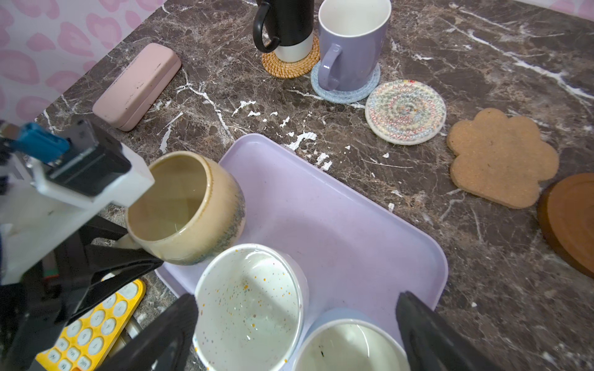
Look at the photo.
The forward distance from the fingertips along the gripper's axis to the tray near column 363, row 257 is 12.1 centimeters.
The fingertips will meet the grey-blue coaster near column 337, row 97 after a gripper-frame move of 6.9 centimeters right, 5.6 centimeters up and 28.3 centimeters forward.
In the photo, the tray near column 363, row 257 is found to the right of the gripper.
The beige-yellow glazed mug near column 172, row 217 appears at a camera distance of 23.4 centimeters.
To line the gripper up with the beige-yellow glazed mug near column 172, row 217, it needs to move 13.5 centimeters left.
The photo places the speckled white mug near column 252, row 291 at a depth of 24.3 centimeters.
With respect to the gripper tips, the lateral displacement of the speckled white mug near column 252, row 291 is 4.7 centimeters left.
